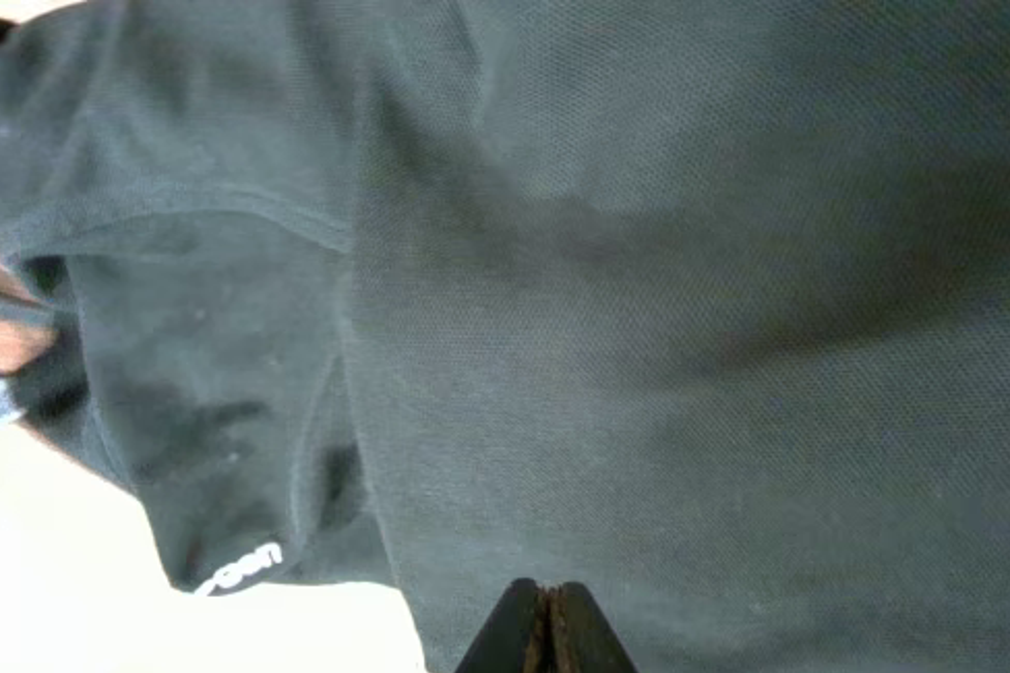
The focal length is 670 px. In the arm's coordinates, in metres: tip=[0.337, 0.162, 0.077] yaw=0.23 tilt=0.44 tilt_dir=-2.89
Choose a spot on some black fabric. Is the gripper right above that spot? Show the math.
Black fabric: at (671, 299)
Spot straight below the gripper: (677, 406)
Error right in the image ≈ -0.005 m
Error up in the image ≈ 0.024 m
Image right, in the arm's axes = (cos(yaw), sin(yaw)) = (cos(0.23), sin(0.23)) = (0.974, 0.228)
Image up, in the arm's axes = (-sin(yaw), cos(yaw)) = (-0.228, 0.974)
Move = error right × image right + error up × image up = -0.005 × (0.974, 0.228) + 0.024 × (-0.228, 0.974) = (-0.010, 0.022) m
New position = tip + move = (0.337, 0.162) + (-0.010, 0.022) = (0.327, 0.184) m
Length of the move = √((-0.010)² + 0.022²) = 0.024 m
Lined up (within 0.02 m)? 0.024 ≥ 0.02, so no
